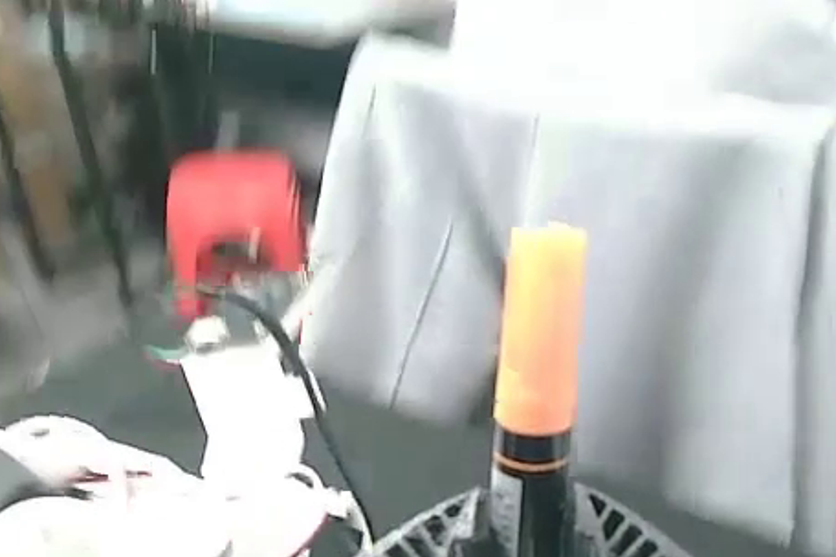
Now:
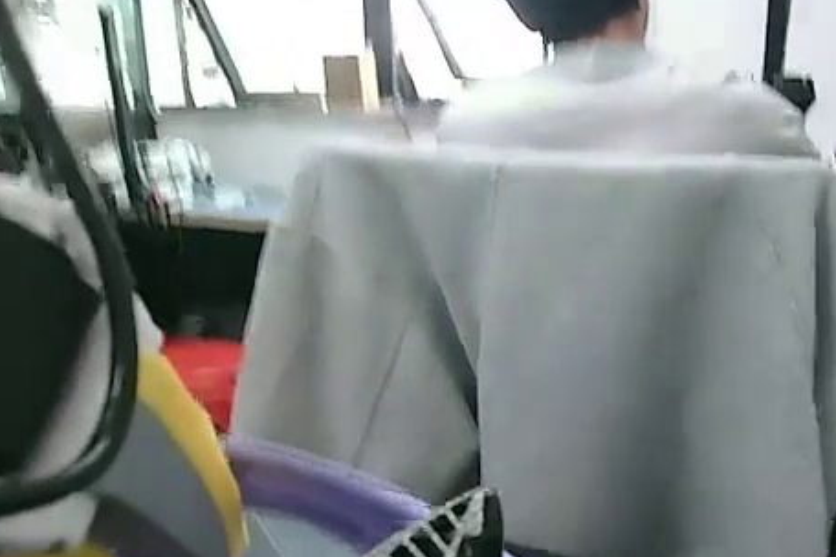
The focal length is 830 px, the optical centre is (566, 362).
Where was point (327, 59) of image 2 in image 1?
out of view
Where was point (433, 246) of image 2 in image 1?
[478, 165]
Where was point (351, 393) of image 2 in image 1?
[407, 286]
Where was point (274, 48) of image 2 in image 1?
out of view
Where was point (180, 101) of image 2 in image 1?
out of view
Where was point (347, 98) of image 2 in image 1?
out of view
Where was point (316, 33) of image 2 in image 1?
out of view
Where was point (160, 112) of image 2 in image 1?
out of view
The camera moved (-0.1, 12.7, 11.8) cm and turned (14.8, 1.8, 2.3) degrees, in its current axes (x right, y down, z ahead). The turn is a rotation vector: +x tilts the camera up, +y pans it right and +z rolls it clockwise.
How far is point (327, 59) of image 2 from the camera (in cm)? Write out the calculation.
Match in image 1: out of view, so can't triangulate
Depth by eye ≈ 221.3 cm
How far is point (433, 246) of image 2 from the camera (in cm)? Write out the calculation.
Match in image 1: (478, 165)
Lens distortion: small
With the camera's turn undone = (478, 165) rotated by (-14.8, -1.8, -2.3) degrees = (451, 387)
Shift in y = 387 - 246 = 141 px
Pixels from centre = 387 - 362 = 25 px
Depth = (focal length · move down - pixels from centre · move ahead) / shift = (830 · 12.7 - 25 · 11.8) / 141 = (10541 - 295) / 141 = 10246 / 141 = 72.7 cm
